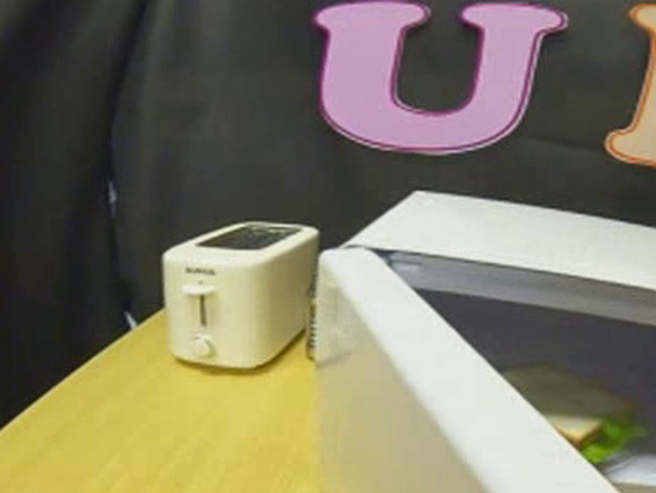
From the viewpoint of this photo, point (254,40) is 28.0 inches away.
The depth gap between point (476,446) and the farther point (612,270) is 5.6 inches.
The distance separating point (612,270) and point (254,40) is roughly 23.9 inches.
